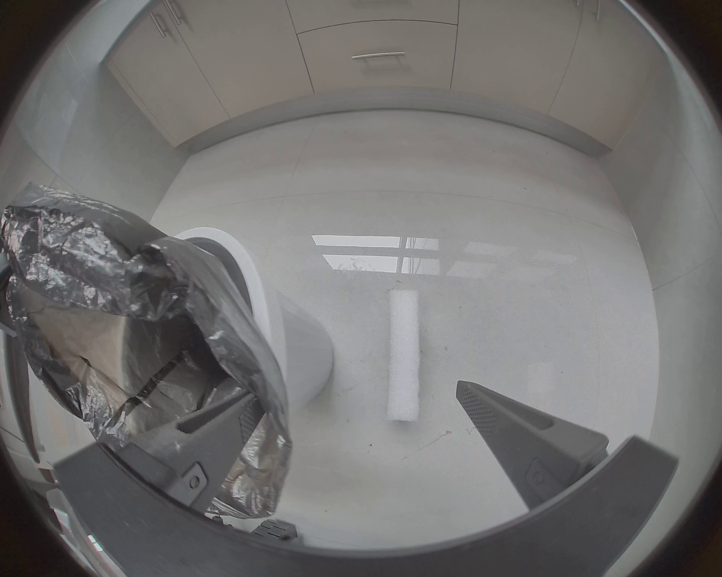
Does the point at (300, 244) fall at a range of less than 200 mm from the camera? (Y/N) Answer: N
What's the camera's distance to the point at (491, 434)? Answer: Approx. 59 mm
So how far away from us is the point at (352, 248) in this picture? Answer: Approx. 397 mm
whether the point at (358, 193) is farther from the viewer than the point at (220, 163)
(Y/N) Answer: N
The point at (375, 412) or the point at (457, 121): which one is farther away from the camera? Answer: The point at (457, 121)
